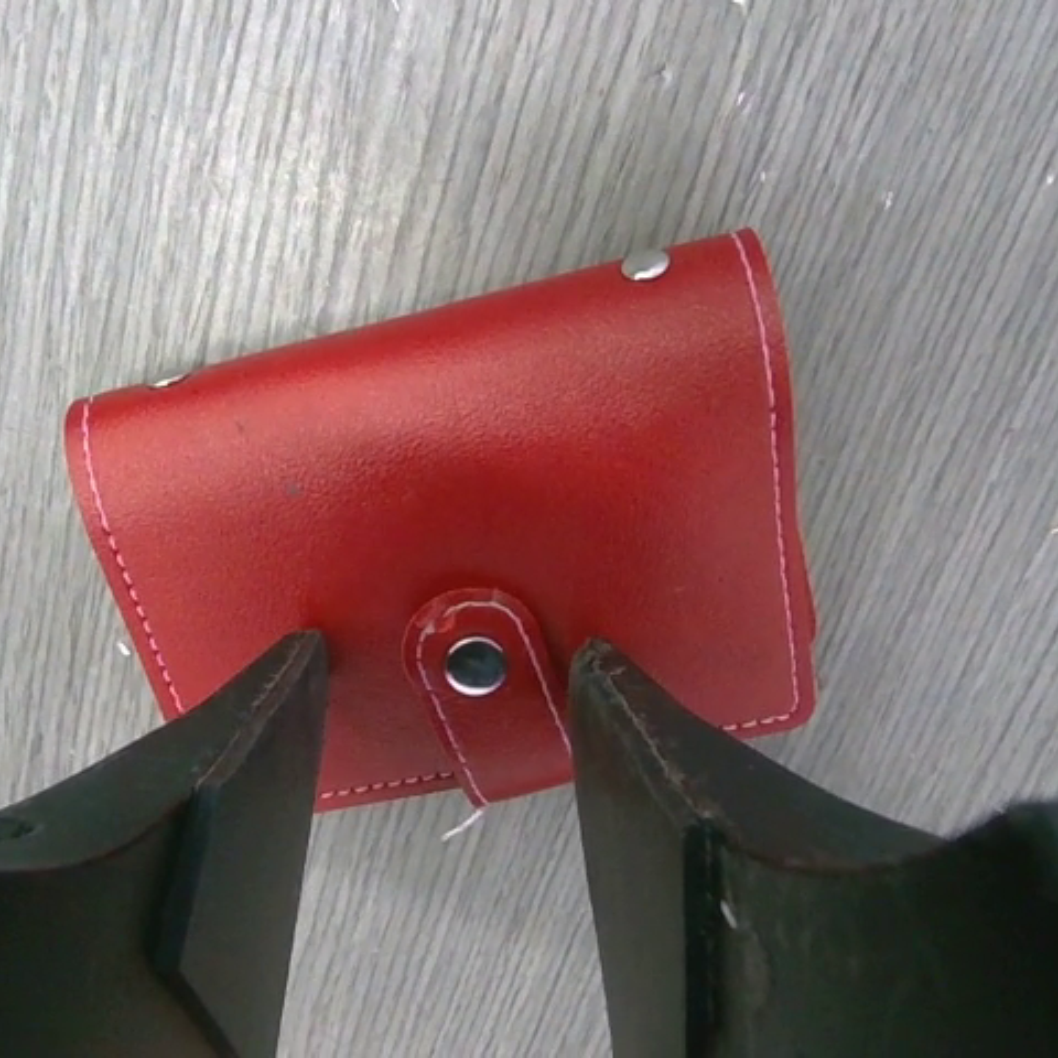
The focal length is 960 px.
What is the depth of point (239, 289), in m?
0.151
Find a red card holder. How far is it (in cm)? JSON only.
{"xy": [474, 483], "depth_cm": 13.7}
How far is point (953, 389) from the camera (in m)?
0.150
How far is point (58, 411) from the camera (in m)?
0.159
